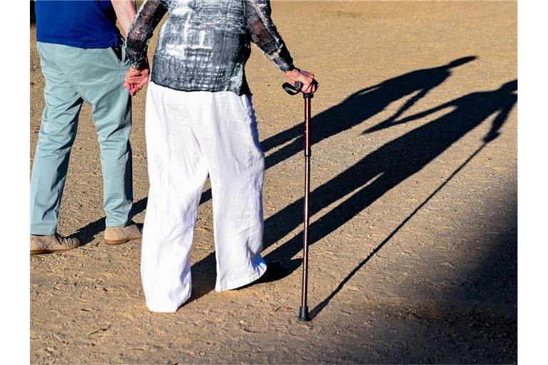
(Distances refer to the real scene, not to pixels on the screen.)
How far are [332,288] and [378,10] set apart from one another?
1144 centimetres

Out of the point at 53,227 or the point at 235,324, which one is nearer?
the point at 235,324

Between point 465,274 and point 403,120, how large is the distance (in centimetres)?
372

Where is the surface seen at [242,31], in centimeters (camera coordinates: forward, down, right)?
(412, -68, -14)

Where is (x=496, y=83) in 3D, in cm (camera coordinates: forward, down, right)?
(991, -107, 240)

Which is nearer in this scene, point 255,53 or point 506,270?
point 506,270

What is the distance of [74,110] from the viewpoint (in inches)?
201

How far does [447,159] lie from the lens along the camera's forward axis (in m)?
7.15

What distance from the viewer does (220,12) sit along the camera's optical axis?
160 inches

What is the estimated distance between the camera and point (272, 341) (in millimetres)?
4098

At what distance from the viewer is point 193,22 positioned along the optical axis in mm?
4066

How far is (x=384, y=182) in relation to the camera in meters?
6.62

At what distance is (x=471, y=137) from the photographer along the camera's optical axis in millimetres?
7781

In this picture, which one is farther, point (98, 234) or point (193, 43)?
point (98, 234)

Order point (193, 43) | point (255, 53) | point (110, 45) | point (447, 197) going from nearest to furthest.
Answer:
point (193, 43), point (110, 45), point (447, 197), point (255, 53)

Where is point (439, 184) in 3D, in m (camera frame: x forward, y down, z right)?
(6.50, 0.02, 1.17)

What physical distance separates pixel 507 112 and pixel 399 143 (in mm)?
1514

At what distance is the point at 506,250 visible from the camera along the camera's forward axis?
525 cm

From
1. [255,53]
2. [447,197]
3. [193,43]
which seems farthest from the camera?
[255,53]

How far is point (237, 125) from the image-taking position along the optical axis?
4219mm

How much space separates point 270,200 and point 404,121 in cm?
263

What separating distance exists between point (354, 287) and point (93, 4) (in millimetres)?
2006

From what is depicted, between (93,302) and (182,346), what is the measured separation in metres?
0.71
